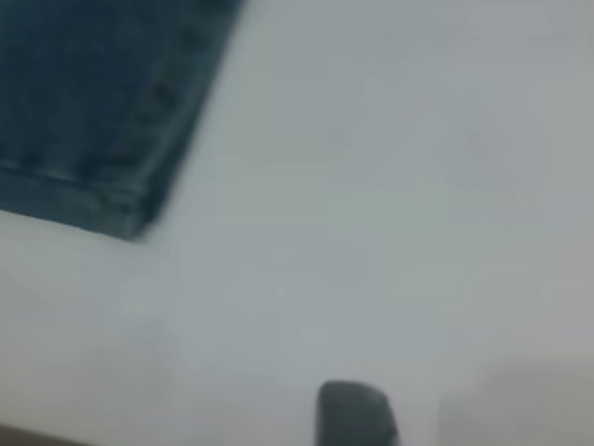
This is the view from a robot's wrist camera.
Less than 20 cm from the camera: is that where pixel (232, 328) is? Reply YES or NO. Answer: NO
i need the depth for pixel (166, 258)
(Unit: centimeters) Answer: Maybe 36.5 cm.
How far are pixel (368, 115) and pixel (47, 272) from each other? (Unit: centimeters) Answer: About 12.5 cm, straight-line.
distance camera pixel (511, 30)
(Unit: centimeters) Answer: 36.5 cm from the camera.
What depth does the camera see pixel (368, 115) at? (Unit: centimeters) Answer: Looks like 36.6 cm.
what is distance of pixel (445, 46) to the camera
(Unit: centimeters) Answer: The camera is 36.6 cm from pixel (445, 46).
